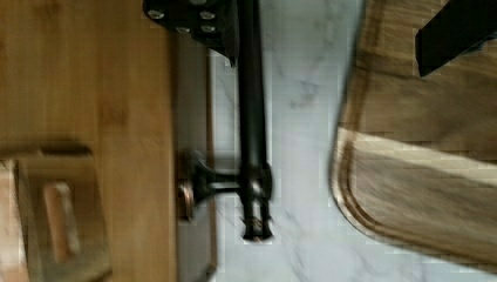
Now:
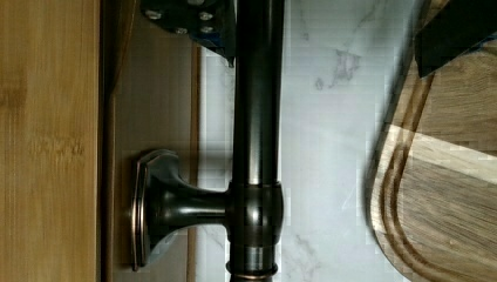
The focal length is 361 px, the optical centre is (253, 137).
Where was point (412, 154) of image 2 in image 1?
[355, 147]
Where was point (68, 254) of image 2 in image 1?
[155, 202]
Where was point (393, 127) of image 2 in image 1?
[342, 129]
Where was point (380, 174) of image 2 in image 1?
[337, 162]
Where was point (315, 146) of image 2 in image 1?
[293, 148]
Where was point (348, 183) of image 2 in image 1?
[317, 172]
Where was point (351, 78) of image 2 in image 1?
[312, 100]
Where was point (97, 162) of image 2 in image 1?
[171, 148]
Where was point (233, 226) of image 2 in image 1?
[244, 192]
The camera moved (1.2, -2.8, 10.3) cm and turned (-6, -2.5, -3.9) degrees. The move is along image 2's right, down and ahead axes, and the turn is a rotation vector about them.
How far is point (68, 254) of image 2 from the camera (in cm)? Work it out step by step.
Match in image 1: (155, 202)
Lens distortion: small
Corrected for the turn = (155, 202) rotated by (6, 2.5, 3.9) degrees = (170, 157)
Shift in x = 170 - 68 = 102 px
Pixels from centre = 170 - 253 = -83 px
Depth = (focal length * move right - pixels from centre * move ahead) / shift = (361 * 1.2 - (-83) * 10.3) / 102 = (433.2 - (-854.9)) / 102 = 1288.1 / 102 = 12.6 cm
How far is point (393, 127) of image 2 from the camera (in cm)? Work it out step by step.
Match in image 1: (342, 129)
Lens distortion: small
Corrected for the turn = (342, 129) rotated by (6, 2.5, 3.9) degrees = (361, 97)
Shift in x = 361 - 393 = -32 px
Pixels from centre = 361 - 253 = 108 px
Depth = (focal length * move right - pixels from centre * move ahead) / shift = (361 * 1.2 - 108 * 10.3) / (-32) = (433.2 - 1112.4) / (-32) = -679.2 / (-32) = 21.2 cm
